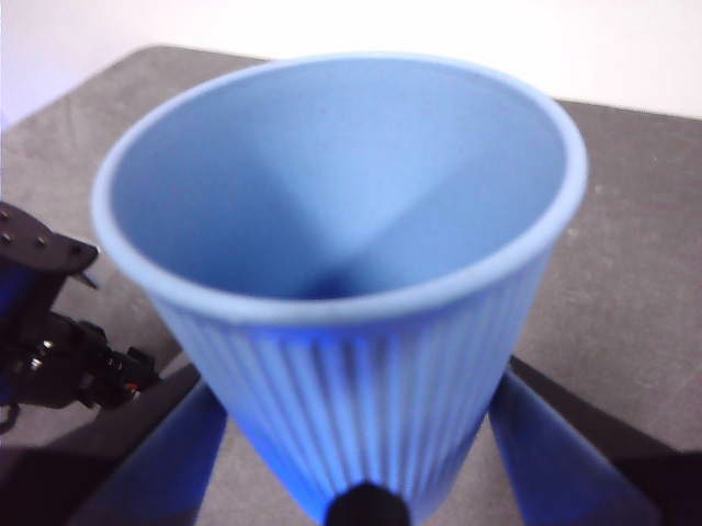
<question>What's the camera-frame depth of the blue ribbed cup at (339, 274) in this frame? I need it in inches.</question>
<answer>5.6 inches</answer>
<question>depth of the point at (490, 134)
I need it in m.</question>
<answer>0.101 metres</answer>
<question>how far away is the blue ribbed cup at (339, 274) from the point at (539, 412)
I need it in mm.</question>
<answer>66 millimetres</answer>
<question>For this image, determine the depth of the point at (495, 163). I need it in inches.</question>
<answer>4.0 inches</answer>
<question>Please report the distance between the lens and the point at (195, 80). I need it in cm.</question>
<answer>83.3 centimetres</answer>
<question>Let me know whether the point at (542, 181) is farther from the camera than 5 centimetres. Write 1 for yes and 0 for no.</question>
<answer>1</answer>
